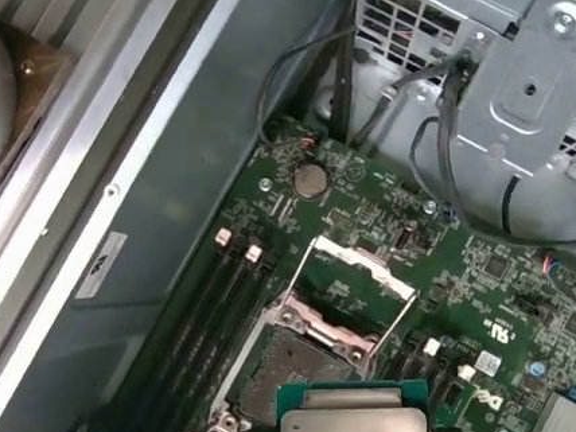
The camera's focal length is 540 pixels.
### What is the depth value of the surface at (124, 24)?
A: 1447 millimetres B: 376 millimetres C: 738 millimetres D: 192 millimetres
B

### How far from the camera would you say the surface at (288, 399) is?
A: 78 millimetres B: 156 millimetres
B

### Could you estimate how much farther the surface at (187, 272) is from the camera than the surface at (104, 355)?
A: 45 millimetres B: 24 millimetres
A

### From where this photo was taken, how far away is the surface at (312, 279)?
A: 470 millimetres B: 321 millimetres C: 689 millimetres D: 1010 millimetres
B

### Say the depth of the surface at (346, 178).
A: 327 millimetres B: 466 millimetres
A

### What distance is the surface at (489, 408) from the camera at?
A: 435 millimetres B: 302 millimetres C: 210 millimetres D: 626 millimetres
B

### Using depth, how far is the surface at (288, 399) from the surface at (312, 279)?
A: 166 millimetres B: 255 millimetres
A

